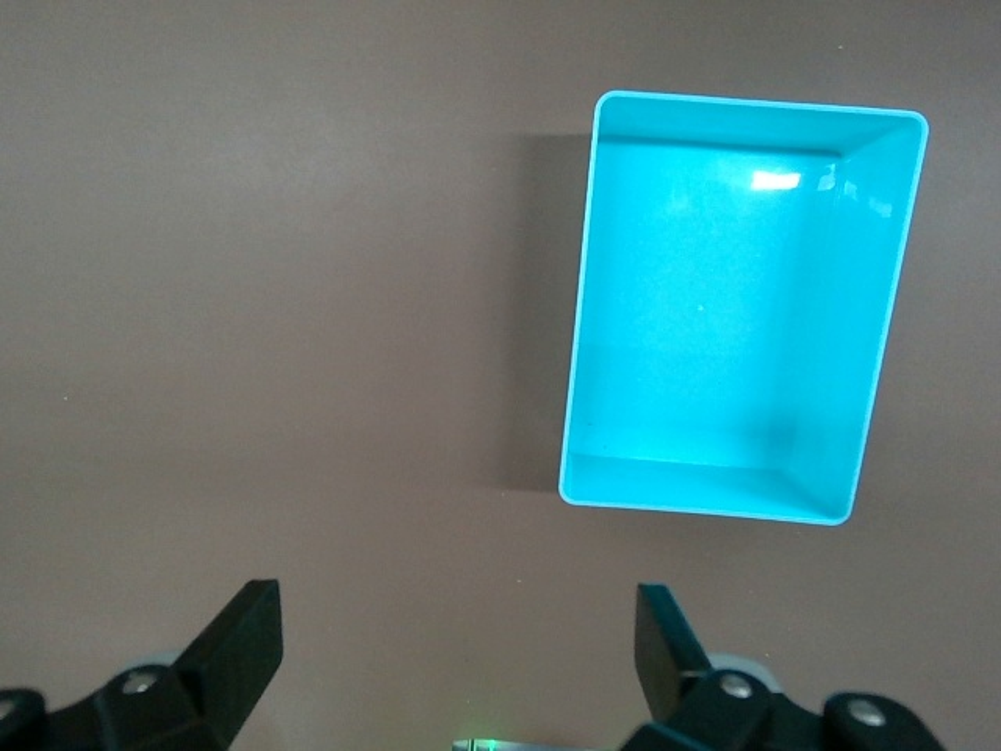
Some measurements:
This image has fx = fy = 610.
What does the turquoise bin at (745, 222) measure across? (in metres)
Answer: Looks like 0.251m.
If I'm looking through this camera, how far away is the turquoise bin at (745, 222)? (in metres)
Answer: About 0.548m.
